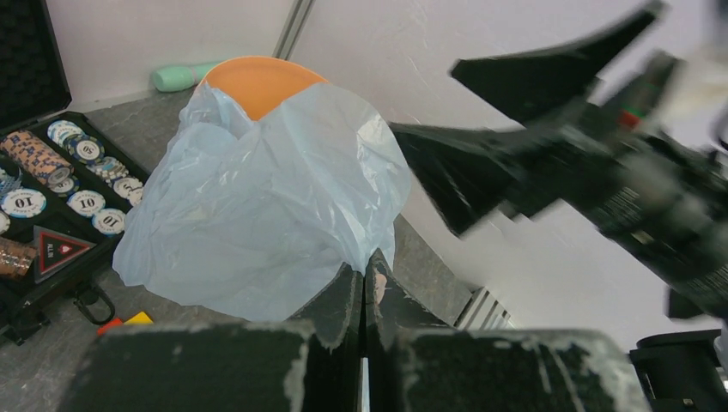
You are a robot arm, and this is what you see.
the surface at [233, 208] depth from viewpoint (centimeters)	14.7
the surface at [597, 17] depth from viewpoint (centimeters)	52.5
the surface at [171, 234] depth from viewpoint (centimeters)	15.6
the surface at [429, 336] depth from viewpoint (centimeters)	3.3
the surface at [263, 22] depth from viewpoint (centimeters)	76.6
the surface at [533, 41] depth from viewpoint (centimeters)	58.3
